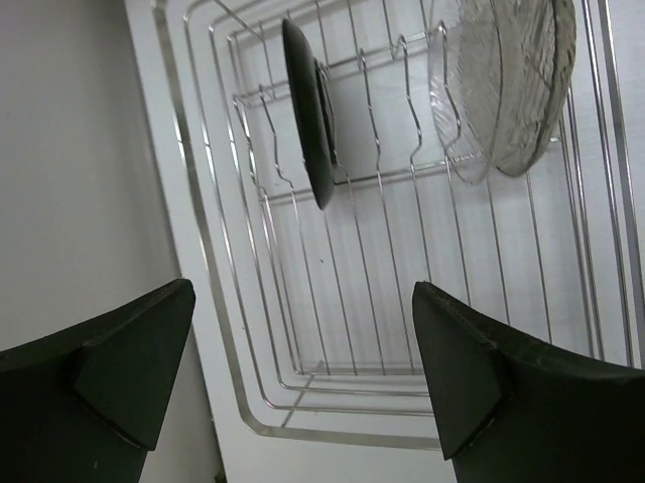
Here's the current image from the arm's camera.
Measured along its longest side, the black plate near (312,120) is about 128mm.
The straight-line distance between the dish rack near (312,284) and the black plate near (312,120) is 208mm.
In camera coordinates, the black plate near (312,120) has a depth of 269mm.
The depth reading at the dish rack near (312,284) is 433mm.
